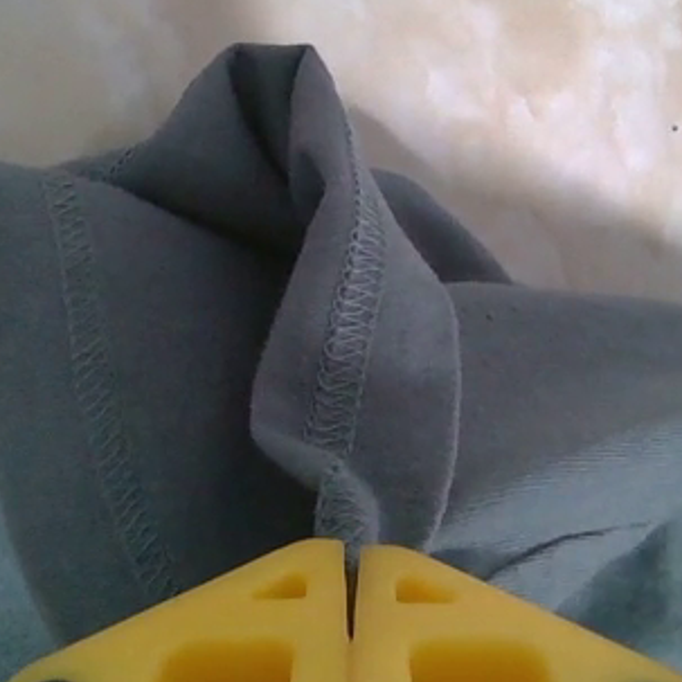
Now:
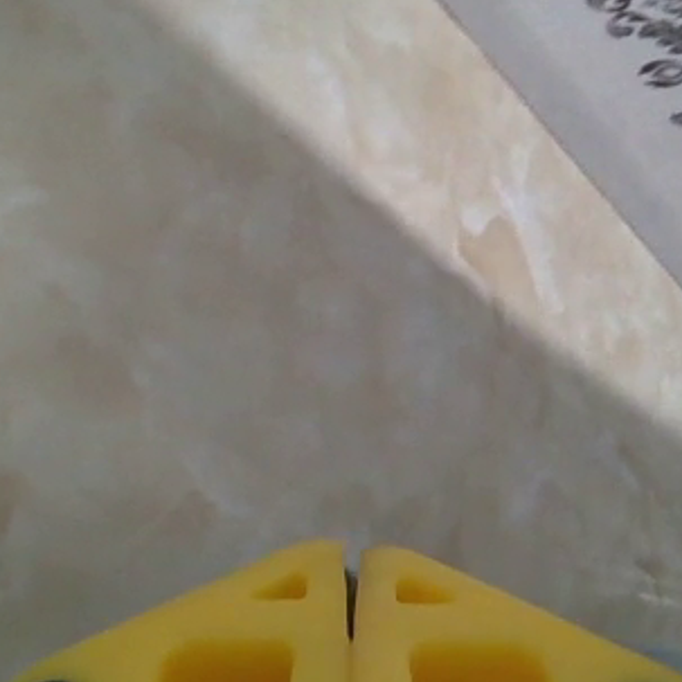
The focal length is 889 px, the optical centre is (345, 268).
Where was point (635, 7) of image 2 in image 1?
out of view
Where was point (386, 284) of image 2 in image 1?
out of view
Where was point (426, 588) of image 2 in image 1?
on the gripper
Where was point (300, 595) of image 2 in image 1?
on the gripper
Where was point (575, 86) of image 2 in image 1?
out of view
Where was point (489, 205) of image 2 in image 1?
out of view
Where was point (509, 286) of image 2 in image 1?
out of view
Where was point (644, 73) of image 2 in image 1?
out of view
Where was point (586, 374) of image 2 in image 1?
out of view
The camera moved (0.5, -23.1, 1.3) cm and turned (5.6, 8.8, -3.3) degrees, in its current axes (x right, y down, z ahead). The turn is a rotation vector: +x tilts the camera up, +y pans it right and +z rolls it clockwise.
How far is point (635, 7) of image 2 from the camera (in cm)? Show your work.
Same point in image 1: out of view, so can't triangulate
Estimated depth ≈ 26.0 cm
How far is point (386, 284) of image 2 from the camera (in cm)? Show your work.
Same point in image 1: out of view, so can't triangulate
Estimated depth ≈ 24.9 cm
